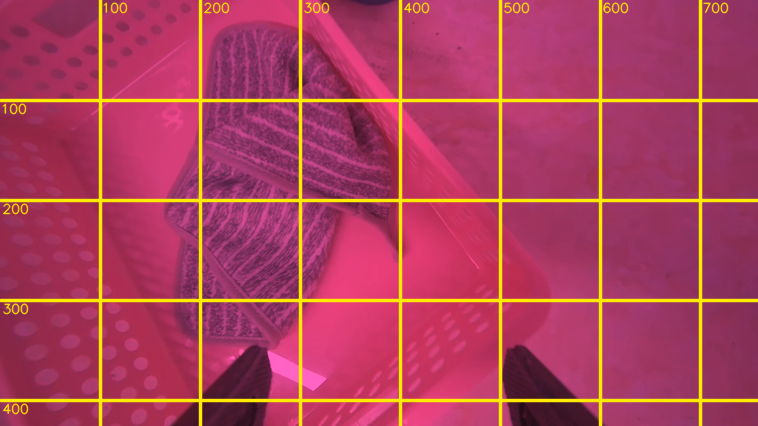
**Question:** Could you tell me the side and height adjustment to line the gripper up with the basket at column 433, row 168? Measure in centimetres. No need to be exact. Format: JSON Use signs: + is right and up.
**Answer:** {"right_cm": 2, "up_cm": 3}

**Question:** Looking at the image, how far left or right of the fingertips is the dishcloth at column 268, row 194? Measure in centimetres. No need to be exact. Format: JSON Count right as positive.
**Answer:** {"right_cm": -10}

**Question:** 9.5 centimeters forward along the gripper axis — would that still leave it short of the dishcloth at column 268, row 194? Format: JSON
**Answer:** {"result": true}

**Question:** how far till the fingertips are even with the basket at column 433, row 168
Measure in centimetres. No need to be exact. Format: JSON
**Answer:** {"result_cm": 7}

